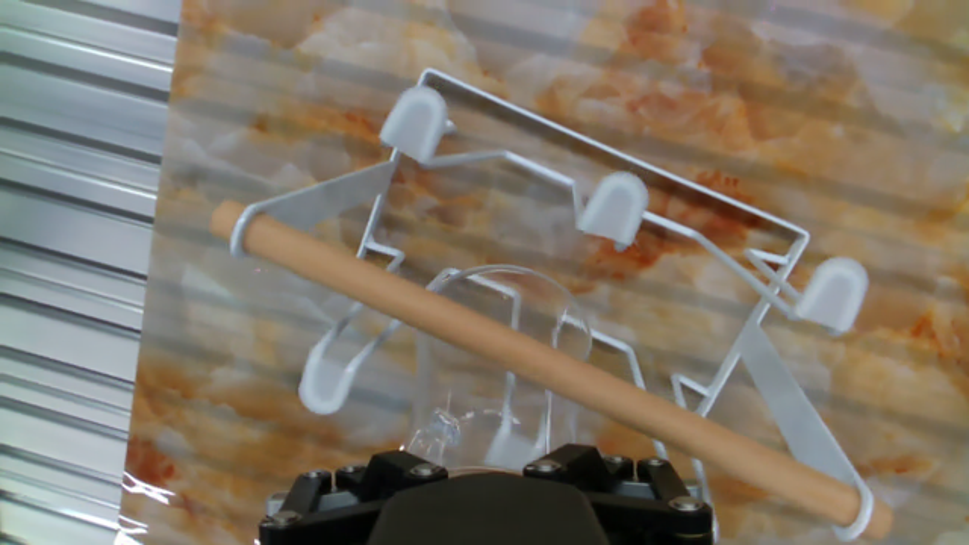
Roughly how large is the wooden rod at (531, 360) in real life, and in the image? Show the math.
Real size: about 22.4 cm
Edge pixels: (247, 229), (857, 511)
Apparent size = sqrt((857 - 247)^2 + (511 - 229)^2) = 672 px
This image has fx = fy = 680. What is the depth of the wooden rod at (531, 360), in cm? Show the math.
Depth = focal length * real size / apparent size = 680 * 22.4 / 672 = 22.7 cm
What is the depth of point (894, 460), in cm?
42.0
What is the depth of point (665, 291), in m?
0.412
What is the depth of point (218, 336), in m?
0.460
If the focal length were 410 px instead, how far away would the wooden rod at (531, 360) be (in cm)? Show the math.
Depth = focal length * real size / apparent size = 410 * 22.4 / 672 = 13.7 cm
